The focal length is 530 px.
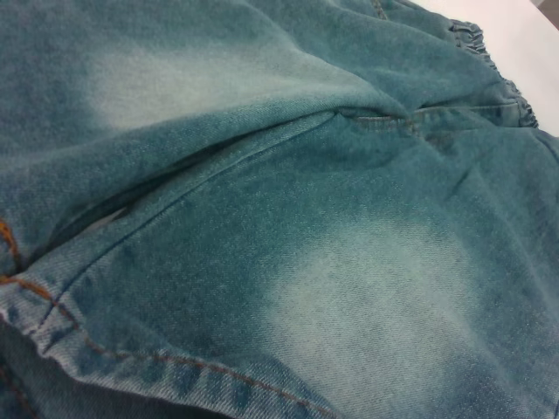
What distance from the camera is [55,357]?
0.182m

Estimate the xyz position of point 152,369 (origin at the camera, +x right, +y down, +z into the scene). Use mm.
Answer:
(-44, 57, 192)

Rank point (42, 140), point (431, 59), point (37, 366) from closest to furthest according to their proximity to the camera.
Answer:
point (37, 366), point (42, 140), point (431, 59)

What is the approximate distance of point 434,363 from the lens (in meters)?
0.274

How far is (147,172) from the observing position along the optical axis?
0.735 ft

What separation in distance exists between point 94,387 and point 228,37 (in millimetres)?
241

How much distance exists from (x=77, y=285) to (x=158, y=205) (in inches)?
1.99

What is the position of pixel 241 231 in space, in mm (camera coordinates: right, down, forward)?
(-16, 9, 257)

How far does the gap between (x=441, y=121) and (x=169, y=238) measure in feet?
0.851

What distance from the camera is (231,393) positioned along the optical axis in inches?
7.65

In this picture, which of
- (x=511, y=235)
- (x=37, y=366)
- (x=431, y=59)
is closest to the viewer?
(x=37, y=366)

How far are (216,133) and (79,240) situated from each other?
8.3cm

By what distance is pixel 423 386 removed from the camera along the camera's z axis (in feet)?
0.859

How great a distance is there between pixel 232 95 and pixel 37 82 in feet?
0.344

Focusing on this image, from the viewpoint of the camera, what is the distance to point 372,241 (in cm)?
30.2

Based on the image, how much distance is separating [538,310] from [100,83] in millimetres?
290

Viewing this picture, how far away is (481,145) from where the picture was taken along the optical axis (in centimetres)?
40.1

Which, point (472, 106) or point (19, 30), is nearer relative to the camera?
point (19, 30)

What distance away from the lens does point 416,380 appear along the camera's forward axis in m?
0.262

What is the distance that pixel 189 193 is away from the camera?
0.245 metres

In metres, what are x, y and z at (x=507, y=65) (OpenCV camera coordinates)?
(0.251, -0.157, 0.577)

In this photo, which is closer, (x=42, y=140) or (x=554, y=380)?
(x=42, y=140)

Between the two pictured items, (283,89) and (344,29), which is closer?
(283,89)
